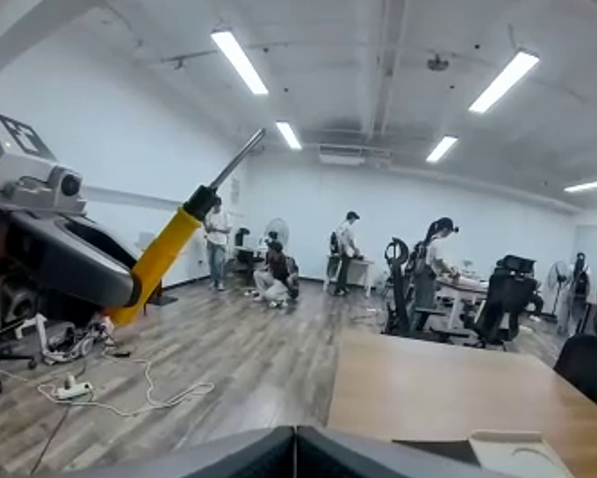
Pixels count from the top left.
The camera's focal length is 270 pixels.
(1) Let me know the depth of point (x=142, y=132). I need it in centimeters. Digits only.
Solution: 319.5
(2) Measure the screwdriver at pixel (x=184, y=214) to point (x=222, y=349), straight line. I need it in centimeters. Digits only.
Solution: 243.9
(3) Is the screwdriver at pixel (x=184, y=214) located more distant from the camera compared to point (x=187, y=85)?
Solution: no
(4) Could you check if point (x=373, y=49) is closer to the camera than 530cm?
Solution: yes
